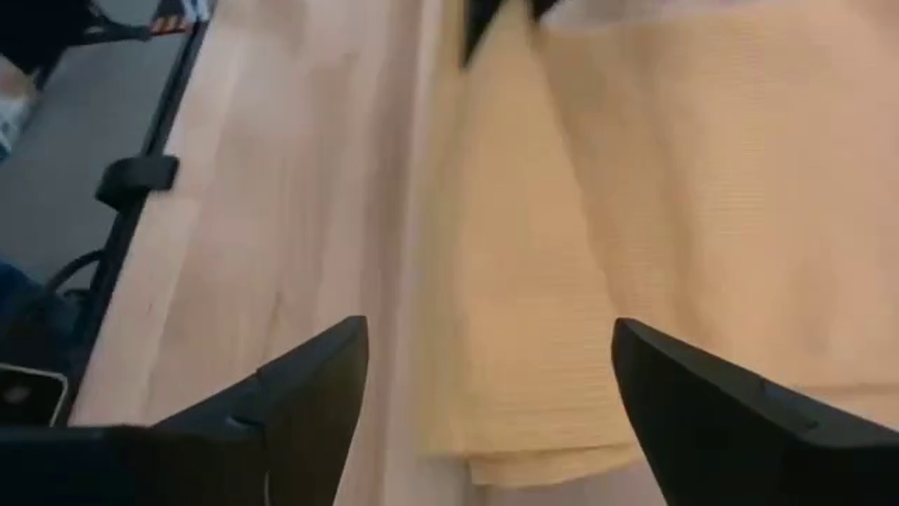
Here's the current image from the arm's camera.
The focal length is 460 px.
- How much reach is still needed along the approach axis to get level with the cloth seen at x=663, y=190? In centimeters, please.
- 14.2 cm along the approach axis.
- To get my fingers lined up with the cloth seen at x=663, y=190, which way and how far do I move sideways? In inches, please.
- Estimate: 4.0 in to the right.
